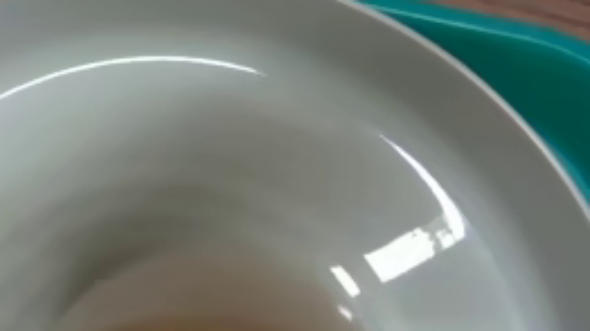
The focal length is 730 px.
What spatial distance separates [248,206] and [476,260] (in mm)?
47

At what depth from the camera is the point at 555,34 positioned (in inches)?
6.03

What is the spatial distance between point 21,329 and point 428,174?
91 mm

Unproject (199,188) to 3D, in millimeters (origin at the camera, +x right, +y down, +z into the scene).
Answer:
(-21, 5, 155)

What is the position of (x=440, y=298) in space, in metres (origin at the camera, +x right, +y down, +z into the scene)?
(0.029, 0.027, 0.154)

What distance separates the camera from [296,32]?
15.1 centimetres

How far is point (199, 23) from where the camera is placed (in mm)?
151

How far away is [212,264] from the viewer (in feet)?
0.504

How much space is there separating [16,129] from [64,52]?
0.019 m

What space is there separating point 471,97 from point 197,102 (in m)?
0.054

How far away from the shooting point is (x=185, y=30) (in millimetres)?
152

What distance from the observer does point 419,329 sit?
0.154 m

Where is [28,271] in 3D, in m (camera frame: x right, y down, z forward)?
(-0.057, 0.022, 0.150)

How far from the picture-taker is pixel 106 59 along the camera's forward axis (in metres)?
0.153

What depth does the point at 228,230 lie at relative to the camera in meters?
0.155

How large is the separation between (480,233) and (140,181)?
0.229 ft

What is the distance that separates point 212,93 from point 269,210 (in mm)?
27

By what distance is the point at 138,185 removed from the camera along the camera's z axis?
6.07 inches
